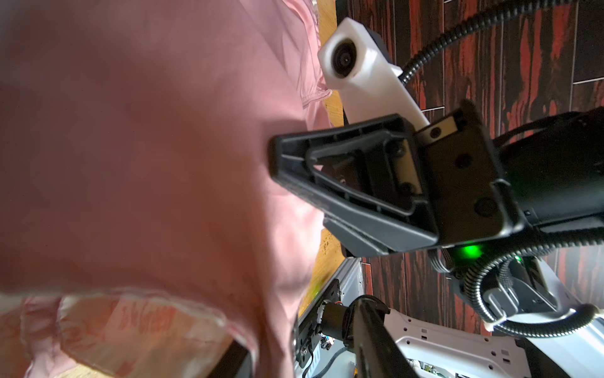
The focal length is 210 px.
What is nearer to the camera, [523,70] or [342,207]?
[342,207]

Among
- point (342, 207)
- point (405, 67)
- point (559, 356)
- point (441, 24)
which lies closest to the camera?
point (342, 207)

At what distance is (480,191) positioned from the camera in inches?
3.60

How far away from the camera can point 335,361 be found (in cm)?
48.4

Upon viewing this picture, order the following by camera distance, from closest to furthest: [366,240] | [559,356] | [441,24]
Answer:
1. [366,240]
2. [559,356]
3. [441,24]

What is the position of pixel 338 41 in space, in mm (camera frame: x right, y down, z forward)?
(18, -94, 141)

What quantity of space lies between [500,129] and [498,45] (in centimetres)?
17.4

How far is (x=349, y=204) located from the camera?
0.09m

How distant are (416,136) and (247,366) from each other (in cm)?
11.6

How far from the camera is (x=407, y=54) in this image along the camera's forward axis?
56.7cm

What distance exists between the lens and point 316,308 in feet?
1.51

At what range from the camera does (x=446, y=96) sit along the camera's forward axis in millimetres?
541

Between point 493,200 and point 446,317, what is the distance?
731 mm

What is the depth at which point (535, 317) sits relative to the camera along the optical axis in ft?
0.59

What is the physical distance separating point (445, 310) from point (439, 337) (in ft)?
1.20

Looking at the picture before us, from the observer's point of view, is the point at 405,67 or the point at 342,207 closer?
the point at 342,207

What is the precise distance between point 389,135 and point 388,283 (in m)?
0.72

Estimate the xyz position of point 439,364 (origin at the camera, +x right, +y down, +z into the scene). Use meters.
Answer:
(0.202, 0.256, 0.336)

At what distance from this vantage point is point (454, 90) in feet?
1.74

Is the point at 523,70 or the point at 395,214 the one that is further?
the point at 523,70

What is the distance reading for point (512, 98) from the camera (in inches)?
18.95

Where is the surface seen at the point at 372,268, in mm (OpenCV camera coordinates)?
(209, 243, 731)

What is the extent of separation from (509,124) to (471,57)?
172mm
